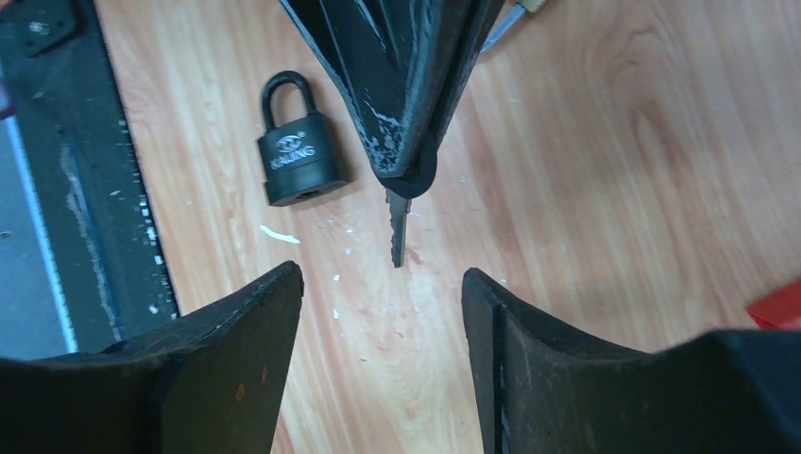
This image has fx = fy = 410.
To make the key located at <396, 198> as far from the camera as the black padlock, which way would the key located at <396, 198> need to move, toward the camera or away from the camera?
away from the camera
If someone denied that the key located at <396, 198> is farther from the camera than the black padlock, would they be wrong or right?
right
